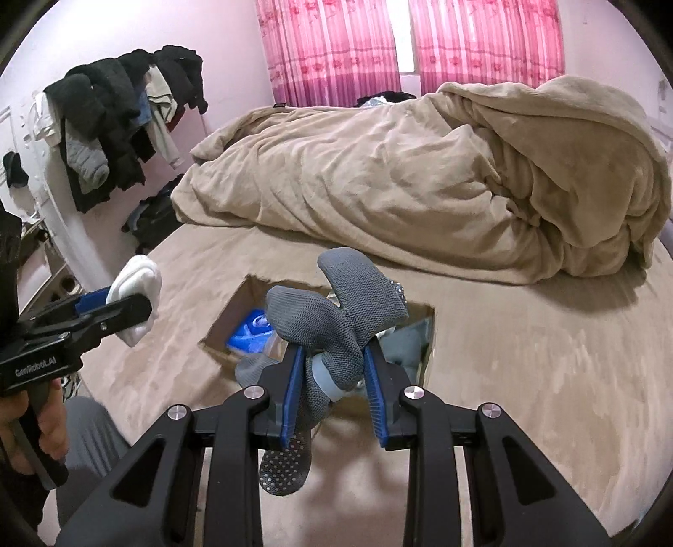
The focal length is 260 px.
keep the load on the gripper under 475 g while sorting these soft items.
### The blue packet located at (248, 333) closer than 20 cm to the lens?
no

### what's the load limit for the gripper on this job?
475 g

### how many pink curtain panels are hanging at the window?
two

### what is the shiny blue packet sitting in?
an open cardboard box

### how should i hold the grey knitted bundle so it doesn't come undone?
gently, around the middle

